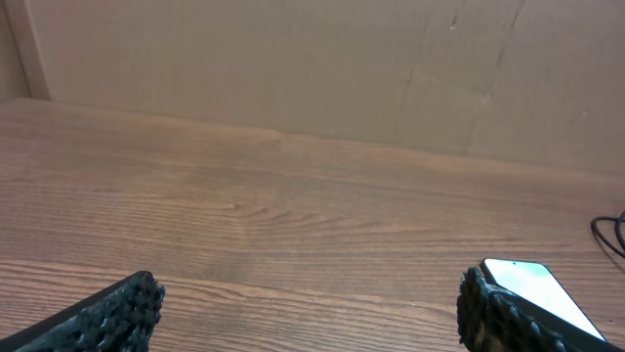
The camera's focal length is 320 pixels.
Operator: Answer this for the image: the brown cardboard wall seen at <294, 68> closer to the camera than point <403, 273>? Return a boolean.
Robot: False
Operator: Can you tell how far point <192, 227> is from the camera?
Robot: Approximately 35.7 cm.
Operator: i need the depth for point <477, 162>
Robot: Maybe 60.8 cm.
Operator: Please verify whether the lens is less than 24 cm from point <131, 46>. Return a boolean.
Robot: False
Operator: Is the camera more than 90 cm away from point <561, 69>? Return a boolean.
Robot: False
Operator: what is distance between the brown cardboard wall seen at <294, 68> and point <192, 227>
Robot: ~34.7 cm
